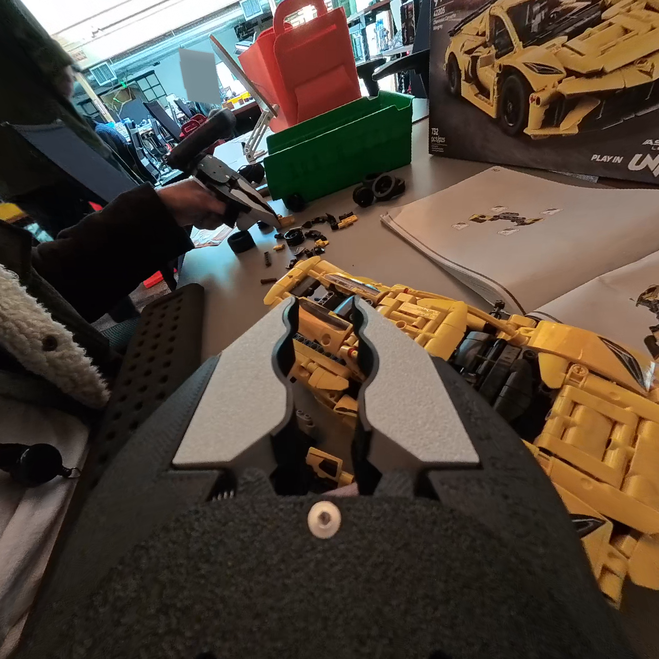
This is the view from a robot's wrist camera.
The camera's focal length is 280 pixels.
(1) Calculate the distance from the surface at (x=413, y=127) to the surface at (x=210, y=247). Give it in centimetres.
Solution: 58.8 cm
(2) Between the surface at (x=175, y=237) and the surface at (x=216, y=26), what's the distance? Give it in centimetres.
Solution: 623.7 cm
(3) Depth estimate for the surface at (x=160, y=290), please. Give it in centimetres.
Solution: 211.0 cm
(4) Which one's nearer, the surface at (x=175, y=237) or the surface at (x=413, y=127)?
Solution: the surface at (x=175, y=237)
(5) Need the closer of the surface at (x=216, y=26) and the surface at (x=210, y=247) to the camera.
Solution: the surface at (x=210, y=247)
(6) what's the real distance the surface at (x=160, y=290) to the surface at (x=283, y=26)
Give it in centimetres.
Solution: 184.0 cm
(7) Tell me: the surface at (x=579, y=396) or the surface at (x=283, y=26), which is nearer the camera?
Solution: the surface at (x=579, y=396)
